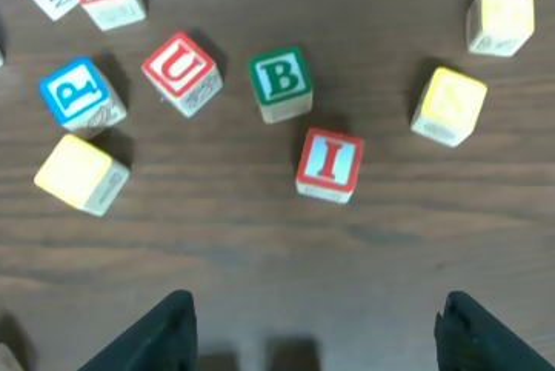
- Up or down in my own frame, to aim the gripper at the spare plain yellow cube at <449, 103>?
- It's down in the gripper's frame.
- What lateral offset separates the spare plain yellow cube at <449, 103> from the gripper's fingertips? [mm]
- It's 73 millimetres to the right.
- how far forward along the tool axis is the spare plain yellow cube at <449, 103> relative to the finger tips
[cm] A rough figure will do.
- About 18 centimetres, forward only.
